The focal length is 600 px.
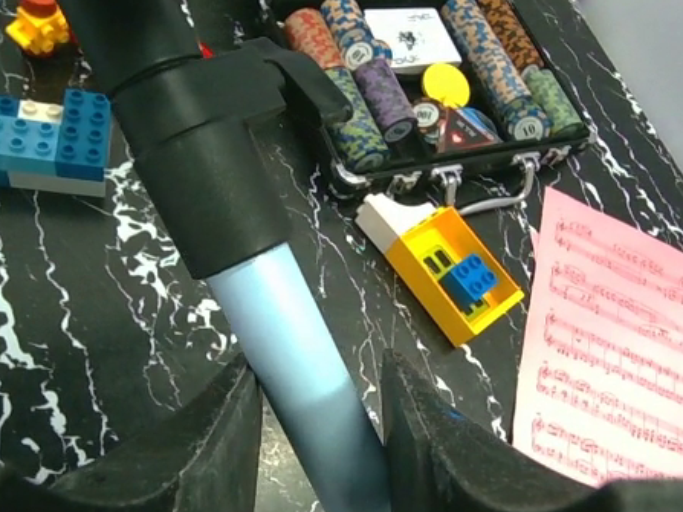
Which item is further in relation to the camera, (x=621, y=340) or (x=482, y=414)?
(x=621, y=340)

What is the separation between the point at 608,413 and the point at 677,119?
40.7 centimetres

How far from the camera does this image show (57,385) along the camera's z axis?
0.37 metres

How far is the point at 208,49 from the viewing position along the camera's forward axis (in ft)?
1.75

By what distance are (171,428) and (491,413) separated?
414mm

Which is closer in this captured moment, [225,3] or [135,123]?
[135,123]

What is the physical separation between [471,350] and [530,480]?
0.43m

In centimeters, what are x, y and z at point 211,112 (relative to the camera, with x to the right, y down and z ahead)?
(-2.6, -2.9, 12.2)

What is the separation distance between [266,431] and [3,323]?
185 mm

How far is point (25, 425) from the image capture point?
35.4 centimetres

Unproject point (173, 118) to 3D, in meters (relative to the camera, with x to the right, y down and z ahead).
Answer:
(-0.033, -0.027, 0.119)

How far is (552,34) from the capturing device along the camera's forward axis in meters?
0.74

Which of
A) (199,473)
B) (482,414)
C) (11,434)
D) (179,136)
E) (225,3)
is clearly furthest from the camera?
(225,3)

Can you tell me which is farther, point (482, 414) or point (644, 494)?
point (482, 414)

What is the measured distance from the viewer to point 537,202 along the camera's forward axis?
59.4cm

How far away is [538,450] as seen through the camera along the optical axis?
18.20 inches

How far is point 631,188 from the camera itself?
654 mm

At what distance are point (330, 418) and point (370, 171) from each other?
1.240 ft

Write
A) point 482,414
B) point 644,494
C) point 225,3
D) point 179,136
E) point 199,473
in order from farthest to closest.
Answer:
point 225,3
point 482,414
point 179,136
point 199,473
point 644,494

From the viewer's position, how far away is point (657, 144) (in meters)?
0.71

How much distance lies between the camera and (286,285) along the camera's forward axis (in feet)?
0.41

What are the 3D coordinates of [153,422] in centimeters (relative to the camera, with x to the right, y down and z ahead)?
(-12.2, 10.8, 37.9)

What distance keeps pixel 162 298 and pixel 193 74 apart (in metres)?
0.32
